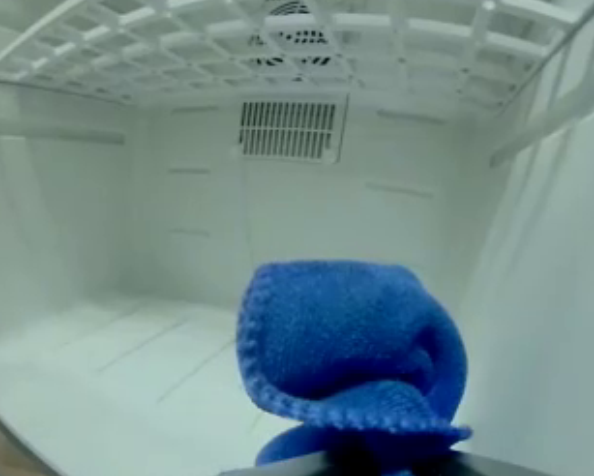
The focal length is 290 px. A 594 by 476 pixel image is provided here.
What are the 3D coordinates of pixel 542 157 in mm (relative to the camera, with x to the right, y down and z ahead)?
(97, -40, 94)

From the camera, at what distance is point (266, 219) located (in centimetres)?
28.5

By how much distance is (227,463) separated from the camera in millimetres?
124

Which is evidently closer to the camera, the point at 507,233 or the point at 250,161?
the point at 507,233

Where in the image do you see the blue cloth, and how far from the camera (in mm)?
[349, 351], 85 mm

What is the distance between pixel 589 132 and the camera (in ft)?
0.199

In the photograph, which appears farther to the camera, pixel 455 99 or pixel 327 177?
pixel 327 177

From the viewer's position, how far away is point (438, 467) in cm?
6.8

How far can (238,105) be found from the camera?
0.944ft

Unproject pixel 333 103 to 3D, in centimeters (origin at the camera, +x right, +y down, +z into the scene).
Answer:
(2.6, -11.6, 25.3)

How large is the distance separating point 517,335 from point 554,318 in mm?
29

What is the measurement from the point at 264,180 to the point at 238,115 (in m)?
0.069

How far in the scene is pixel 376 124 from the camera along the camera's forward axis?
0.240 m

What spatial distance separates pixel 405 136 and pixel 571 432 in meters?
0.234

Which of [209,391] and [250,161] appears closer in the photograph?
[209,391]

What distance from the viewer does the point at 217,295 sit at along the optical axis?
0.311 metres

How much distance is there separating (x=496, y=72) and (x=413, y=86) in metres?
0.064

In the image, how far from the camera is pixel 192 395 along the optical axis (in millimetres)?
175
